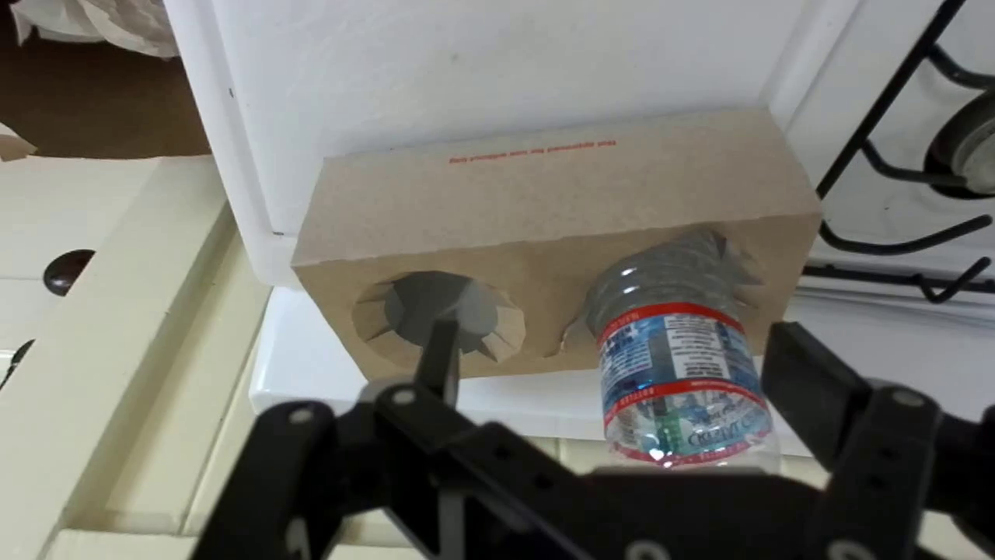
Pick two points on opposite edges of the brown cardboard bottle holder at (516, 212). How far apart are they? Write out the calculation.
Physical size ≈ 21.6 cm
Edge pixels: (298, 275), (819, 222)
Size in pixels = √((819 - 298)² + (275 - 222)²) = 524 px
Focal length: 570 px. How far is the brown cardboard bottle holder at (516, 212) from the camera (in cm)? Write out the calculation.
Distance = focal length · physical size / size in pixels = 570 · 21.6 / 524 = 23.5 cm
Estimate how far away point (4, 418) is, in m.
0.397
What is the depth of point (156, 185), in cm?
55.5
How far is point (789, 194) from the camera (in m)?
0.232
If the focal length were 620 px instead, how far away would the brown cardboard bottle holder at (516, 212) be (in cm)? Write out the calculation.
Distance = focal length · physical size / size in pixels = 620 · 21.6 / 524 = 25.6 cm
